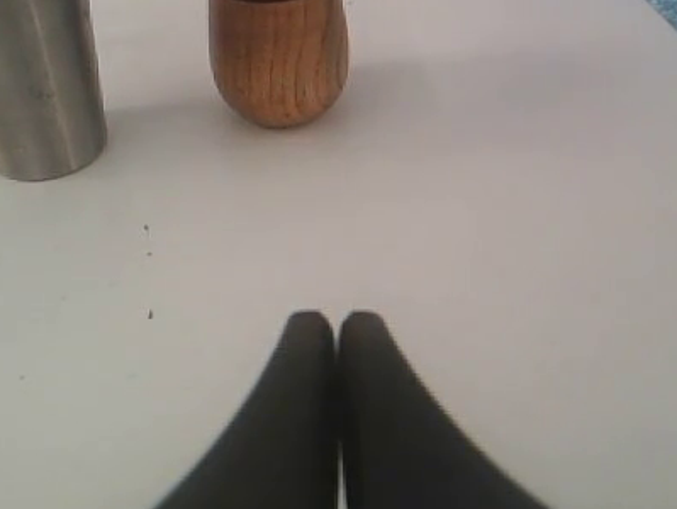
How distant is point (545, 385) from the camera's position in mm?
337

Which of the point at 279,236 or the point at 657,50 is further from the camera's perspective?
the point at 657,50

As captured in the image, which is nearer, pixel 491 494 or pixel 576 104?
pixel 491 494

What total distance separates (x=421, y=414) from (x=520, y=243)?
0.319 metres

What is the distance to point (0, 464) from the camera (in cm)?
31.3

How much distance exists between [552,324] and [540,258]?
0.041 metres

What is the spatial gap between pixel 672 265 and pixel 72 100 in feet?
0.985

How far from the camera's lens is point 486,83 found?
0.510 m

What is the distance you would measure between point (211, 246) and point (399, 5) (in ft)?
0.936

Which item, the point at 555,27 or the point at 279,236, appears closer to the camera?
the point at 279,236

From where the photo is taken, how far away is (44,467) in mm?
312

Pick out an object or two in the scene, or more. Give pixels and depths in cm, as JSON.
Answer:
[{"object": "tumbler", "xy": [4, 33], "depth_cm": 37.0}]

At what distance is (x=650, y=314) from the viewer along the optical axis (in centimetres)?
36.5

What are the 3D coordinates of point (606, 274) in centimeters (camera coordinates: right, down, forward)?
(12.0, 0.8, 38.3)

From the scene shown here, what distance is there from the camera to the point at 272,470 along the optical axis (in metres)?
0.079

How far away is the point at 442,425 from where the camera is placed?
8.6cm

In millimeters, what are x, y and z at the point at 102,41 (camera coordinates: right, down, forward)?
(-163, -146, 562)

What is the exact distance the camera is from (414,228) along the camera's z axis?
0.409 metres
